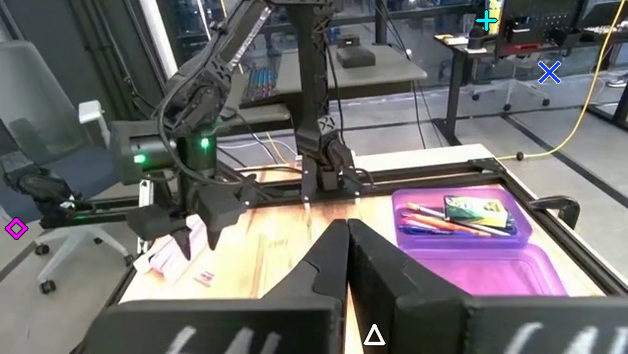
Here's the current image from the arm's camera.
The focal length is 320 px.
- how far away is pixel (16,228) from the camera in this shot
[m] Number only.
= 2.14
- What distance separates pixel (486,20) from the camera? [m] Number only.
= 2.38
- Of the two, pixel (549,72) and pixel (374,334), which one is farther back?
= pixel (549,72)
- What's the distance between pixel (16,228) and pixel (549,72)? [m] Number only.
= 4.89
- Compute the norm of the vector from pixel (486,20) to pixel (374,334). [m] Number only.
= 2.92
